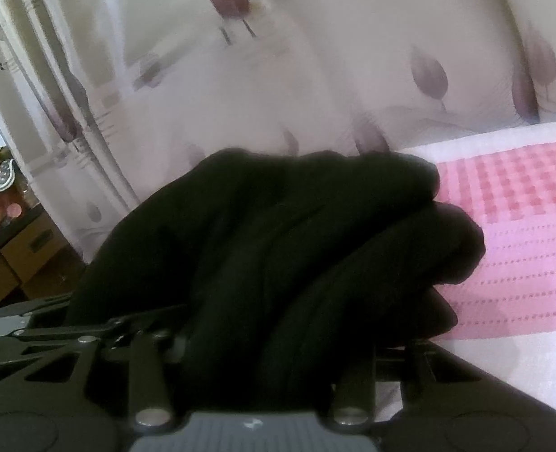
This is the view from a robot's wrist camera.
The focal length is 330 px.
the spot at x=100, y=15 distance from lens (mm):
550
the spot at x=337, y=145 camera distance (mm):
565
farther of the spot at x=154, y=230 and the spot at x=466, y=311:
spot at x=466, y=311
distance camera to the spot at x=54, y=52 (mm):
593
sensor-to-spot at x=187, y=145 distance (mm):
696
